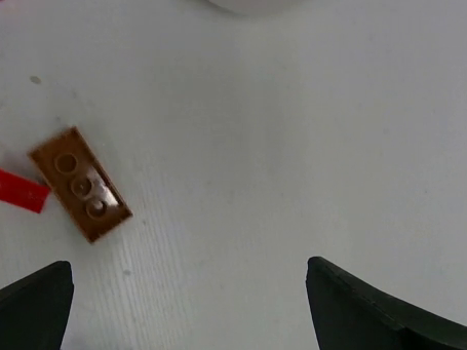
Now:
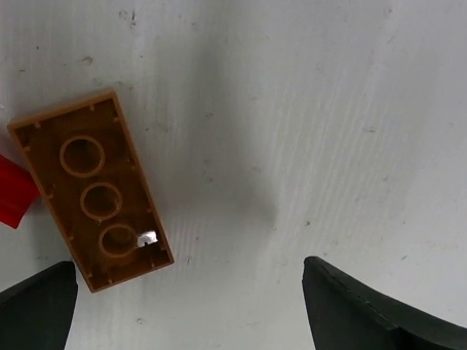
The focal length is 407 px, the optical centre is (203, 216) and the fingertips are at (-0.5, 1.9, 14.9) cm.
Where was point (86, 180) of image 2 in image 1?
[71, 176]
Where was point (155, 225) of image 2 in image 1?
[116, 194]
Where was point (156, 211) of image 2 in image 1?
[115, 186]
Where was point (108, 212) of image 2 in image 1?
[87, 193]
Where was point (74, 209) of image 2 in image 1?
[69, 194]
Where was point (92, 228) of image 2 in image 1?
[81, 204]
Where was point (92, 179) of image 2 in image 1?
[74, 175]
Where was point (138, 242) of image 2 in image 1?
[108, 208]
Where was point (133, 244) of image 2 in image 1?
[106, 210]
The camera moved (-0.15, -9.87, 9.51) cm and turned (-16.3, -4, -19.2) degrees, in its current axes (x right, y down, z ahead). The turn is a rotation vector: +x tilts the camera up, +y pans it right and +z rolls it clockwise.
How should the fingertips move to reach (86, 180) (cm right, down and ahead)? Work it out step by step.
Same point in image 1: (71, 176)
Lens distortion: small
Without the rotation = (71, 176) rotated by (16.3, 4, 19.2) degrees = (133, 16)
Disparity in y = 16 - 180 = -164 px
Pixels from centre = 16 - 216 = -200 px
Depth = (focal length * move down - pixels from centre * move ahead) / disparity = (407 * (-9.87) - (-200) * 9.51) / (-164) = (-4017.09 - (-1902)) / (-164) = -2115.09 / (-164) = 12.9 cm
Right of the camera = (x - centre x) * depth / focal length = (86 - 203) * 12.9 / 407 = -3.7 cm
Down from the camera = (y - centre y) * depth / focal length = (180 - 216) * 12.9 / 407 = -1.1 cm
Offset = (right, down, depth) - fingertips = (-3.7, -1.1, 12.9) - (-0.5, 1.9, 14.9) = (-3.2, -3.0, -2.0) cm
Between the fingers? no
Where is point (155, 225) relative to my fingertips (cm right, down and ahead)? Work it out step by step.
Same point in image 1: (116, 194)
Lens distortion: small
Without the rotation = (116, 194) rotated by (16.3, 4, 19.2) degrees = (173, 51)
Disparity in y = 51 - 225 = -174 px
Pixels from centre = 51 - 216 = -165 px
Depth = (focal length * move down - pixels from centre * move ahead) / disparity = (407 * (-9.87) - (-165) * 9.51) / (-174) = (-4017.09 - (-1569.15)) / (-174) = -2447.94 / (-174) = 14.1 cm
Right of the camera = (x - centre x) * depth / focal length = (155 - 203) * 14.1 / 407 = -1.7 cm
Down from the camera = (y - centre y) * depth / focal length = (225 - 216) * 14.1 / 407 = 0.3 cm
Offset = (right, down, depth) - fingertips = (-1.7, 0.3, 14.1) - (-0.5, 1.9, 14.9) = (-1.2, -1.6, -0.8) cm
Between the fingers? maybe
